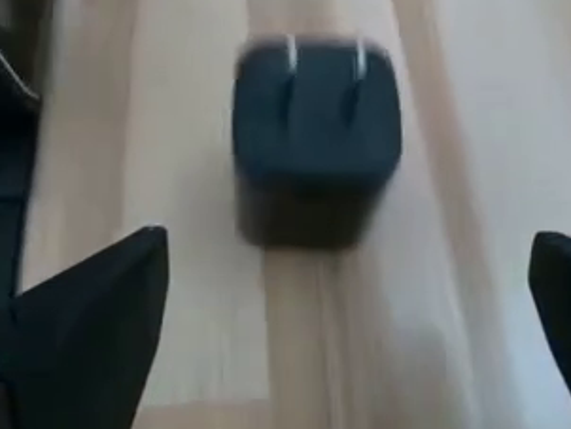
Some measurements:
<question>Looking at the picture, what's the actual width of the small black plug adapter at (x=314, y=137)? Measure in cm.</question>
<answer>3.1</answer>
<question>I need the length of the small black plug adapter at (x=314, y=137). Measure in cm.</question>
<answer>4.6</answer>
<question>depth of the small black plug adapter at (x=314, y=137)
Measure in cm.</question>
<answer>11.3</answer>
